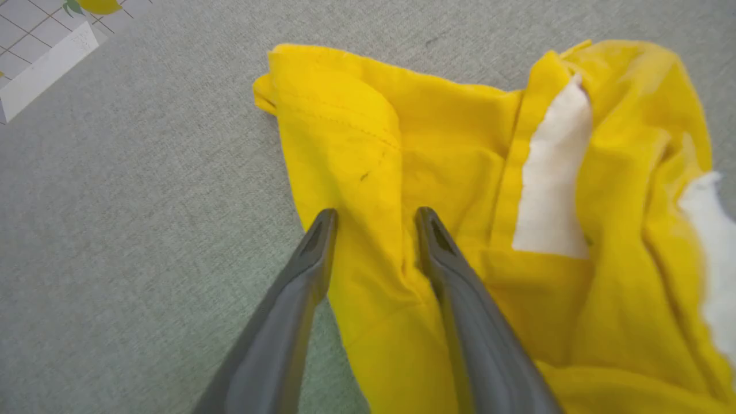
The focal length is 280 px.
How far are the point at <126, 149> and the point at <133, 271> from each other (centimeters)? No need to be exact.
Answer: roughly 6 cm
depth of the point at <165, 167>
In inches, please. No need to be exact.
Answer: roughly 5 in
